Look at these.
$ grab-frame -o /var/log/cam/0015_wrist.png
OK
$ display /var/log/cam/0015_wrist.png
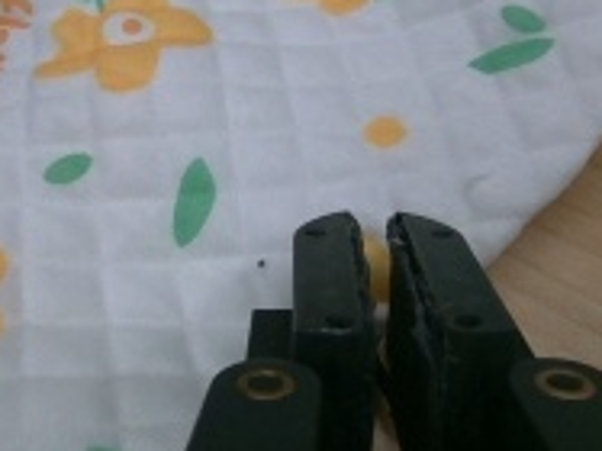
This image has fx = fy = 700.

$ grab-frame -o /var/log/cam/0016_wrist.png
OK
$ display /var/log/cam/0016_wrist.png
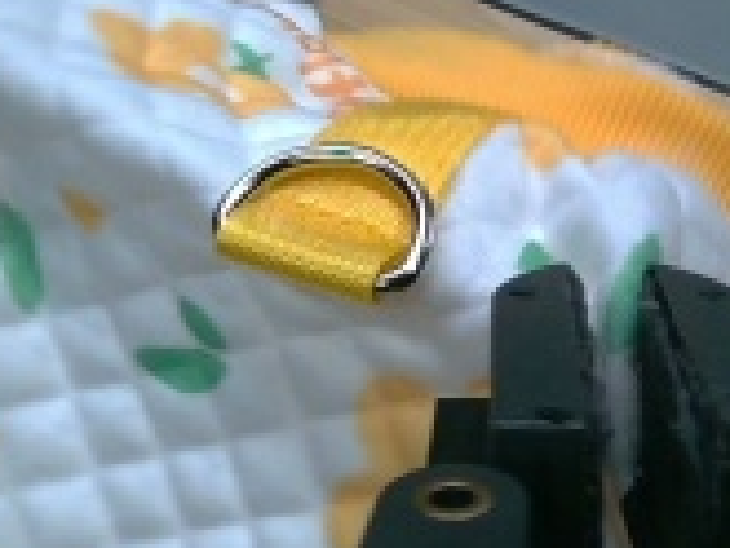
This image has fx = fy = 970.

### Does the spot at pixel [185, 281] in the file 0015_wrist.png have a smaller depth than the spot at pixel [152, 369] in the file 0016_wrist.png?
Yes

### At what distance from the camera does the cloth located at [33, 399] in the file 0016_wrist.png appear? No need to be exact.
Approx. 121 mm

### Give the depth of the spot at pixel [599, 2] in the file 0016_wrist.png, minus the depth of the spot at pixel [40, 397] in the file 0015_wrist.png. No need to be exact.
1378 mm

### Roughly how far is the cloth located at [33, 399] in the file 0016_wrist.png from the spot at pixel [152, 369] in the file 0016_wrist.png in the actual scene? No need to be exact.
Approx. 16 mm

